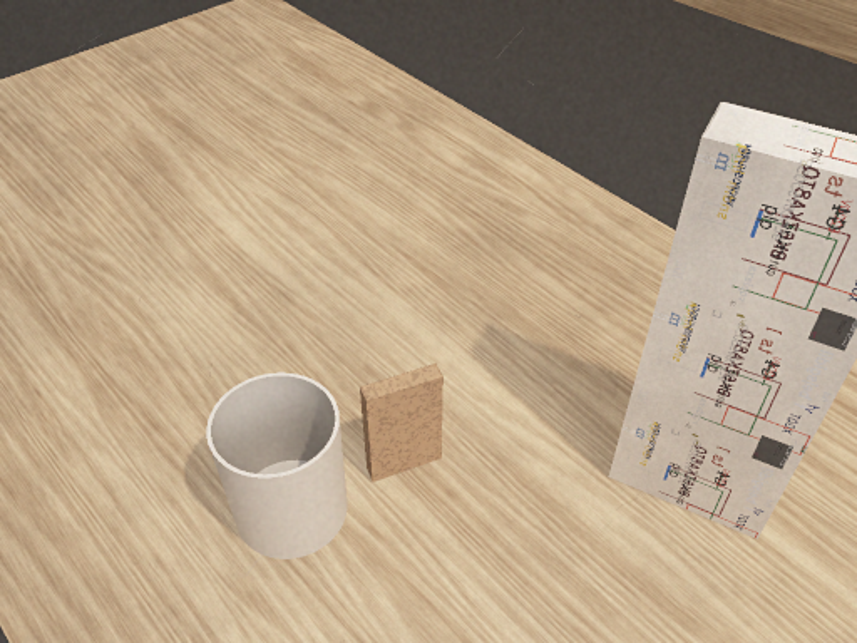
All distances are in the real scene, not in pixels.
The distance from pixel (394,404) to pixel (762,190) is 6 inches.
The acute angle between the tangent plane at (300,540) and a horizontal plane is 89 degrees.
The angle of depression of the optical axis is 45 degrees.
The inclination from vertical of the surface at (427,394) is 0 degrees.
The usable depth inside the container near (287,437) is 2 inches.
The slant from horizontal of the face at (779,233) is 90 degrees.
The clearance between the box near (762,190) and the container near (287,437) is 4 inches.
